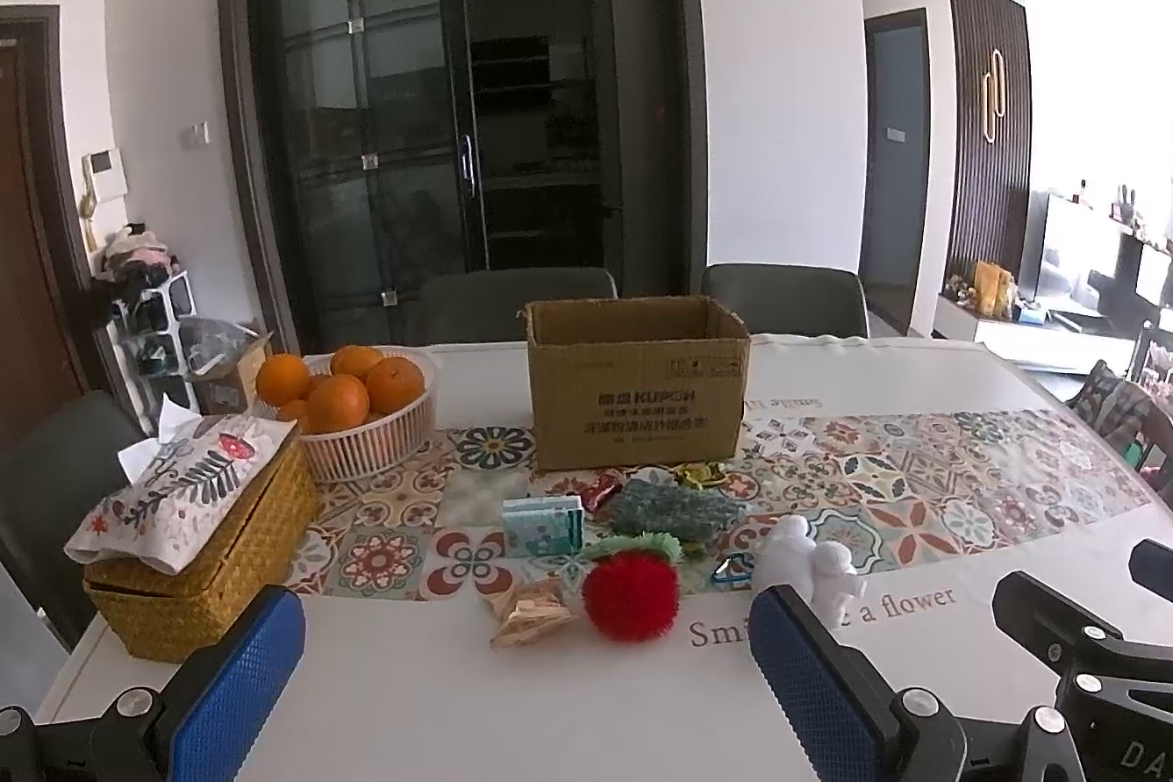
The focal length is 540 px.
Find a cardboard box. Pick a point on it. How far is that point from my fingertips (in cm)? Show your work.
Where the fingertips would meet: at (525, 577), depth ≈ 13.1 cm
Cardboard box: at (632, 380), depth ≈ 54.4 cm
Forward = object depth - fingertip depth = 54.4 - 13.1 = 41.3 cm
Right of the fingertips ≈ 10.8 cm
Down from the fingertips ≈ -9.2 cm
Straight-line distance = √(forward² + right² + down²) = √(41.3² + 10.8² + (-9.2)²) = 43.7 cm
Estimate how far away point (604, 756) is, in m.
0.321
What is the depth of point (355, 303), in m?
1.899
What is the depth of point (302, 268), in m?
1.827
